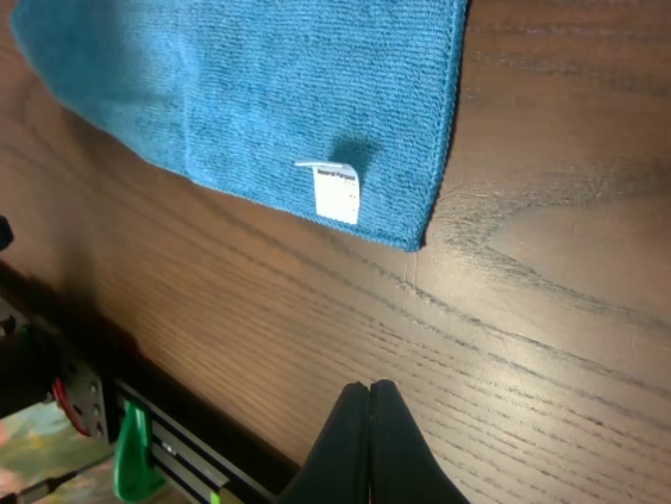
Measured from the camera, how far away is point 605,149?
0.425 ft

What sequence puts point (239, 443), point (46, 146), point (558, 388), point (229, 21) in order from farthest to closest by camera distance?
point (46, 146)
point (239, 443)
point (229, 21)
point (558, 388)

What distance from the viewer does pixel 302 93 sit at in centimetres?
19.1

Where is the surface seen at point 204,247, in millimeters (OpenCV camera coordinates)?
(-75, -3, 266)

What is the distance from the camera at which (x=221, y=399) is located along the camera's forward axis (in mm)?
291

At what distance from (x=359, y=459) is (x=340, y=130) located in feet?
0.473

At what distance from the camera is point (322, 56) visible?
0.182 metres

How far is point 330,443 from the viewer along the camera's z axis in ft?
0.220

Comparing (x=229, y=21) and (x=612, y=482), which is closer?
(x=612, y=482)

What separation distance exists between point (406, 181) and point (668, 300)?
0.093 m

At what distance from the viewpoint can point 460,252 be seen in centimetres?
16.7

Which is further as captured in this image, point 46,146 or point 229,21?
point 46,146

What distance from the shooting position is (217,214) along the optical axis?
0.252 meters

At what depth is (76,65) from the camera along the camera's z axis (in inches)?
11.18

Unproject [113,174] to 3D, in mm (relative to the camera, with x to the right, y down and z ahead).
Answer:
(-147, -52, 310)

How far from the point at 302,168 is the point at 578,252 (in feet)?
0.381

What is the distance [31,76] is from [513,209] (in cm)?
37.0

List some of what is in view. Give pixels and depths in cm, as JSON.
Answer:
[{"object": "black rail", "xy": [160, 434], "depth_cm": 31.3}, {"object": "cloth", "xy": [256, 84], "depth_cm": 20.8}]
